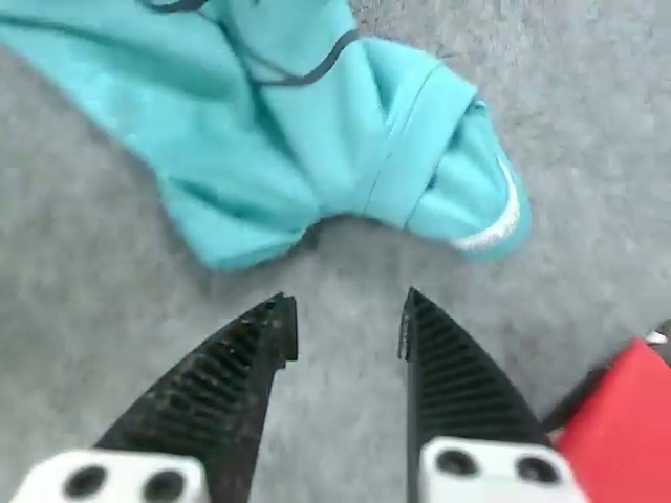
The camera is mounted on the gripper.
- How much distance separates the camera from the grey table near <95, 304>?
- About 8.5 inches
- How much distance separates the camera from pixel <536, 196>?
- About 9.8 inches
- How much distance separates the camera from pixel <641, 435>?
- About 9.5 inches
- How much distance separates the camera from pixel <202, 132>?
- About 7.5 inches
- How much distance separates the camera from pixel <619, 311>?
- About 10.3 inches
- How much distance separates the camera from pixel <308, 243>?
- About 9.0 inches
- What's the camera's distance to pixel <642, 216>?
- About 10.2 inches
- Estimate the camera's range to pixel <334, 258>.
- About 9.1 inches
